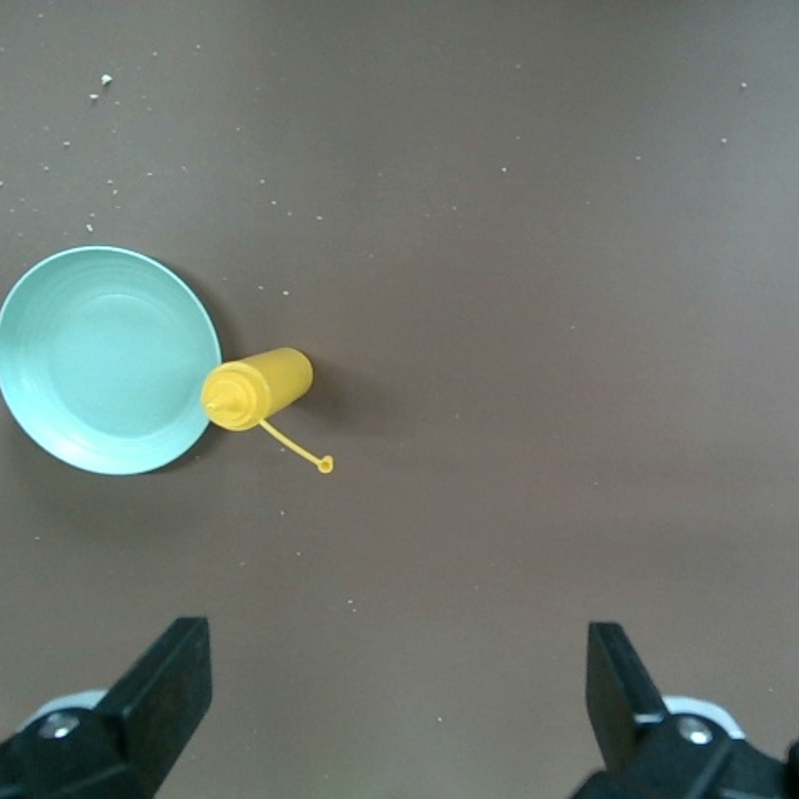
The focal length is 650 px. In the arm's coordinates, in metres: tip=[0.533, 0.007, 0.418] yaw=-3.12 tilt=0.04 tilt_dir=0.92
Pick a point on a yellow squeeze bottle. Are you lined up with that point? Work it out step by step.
Yellow squeeze bottle: pixel (255, 387)
Spot straight below the gripper: (440, 401)
Error right in the image ≈ -0.120 m
Error up in the image ≈ 0.033 m
Image right, in the arm's axes = (cos(yaw), sin(yaw)) = (cos(-3.12), sin(-3.12)) = (-1.000, -0.022)
Image up, in the arm's axes = (-sin(yaw), cos(yaw)) = (0.022, -1.000)
Move = error right × image right + error up × image up = -0.120 × (-1.000, -0.022) + 0.033 × (0.022, -1.000) = (0.121, -0.030) m
Goal = tip + move = (0.533, 0.007) + (0.121, -0.030) = (0.654, -0.023) m
Length of the move = √(0.121² + (-0.030)²) = 0.125 m
Lined up (within 0.02 m)? 0.125 ≥ 0.02, so no
